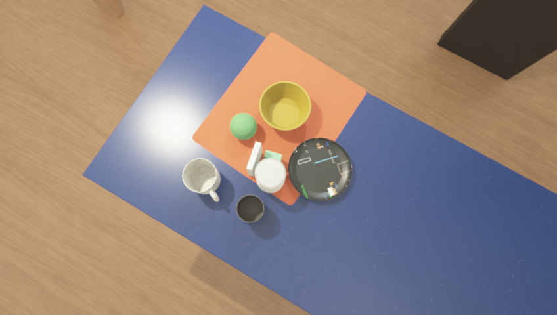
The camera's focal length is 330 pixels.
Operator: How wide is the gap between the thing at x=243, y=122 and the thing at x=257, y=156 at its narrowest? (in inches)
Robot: 1.3 inches
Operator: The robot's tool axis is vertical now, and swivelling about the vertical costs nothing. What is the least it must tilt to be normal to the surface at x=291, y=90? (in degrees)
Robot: 68°
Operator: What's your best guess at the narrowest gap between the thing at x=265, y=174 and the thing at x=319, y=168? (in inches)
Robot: 0.4 inches
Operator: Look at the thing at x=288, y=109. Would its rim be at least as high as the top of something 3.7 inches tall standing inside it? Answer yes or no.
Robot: No
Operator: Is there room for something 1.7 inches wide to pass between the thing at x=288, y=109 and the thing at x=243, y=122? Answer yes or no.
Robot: No
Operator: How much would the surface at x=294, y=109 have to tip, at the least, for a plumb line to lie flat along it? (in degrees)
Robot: 89°
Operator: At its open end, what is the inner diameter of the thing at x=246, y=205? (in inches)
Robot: 2.5 inches
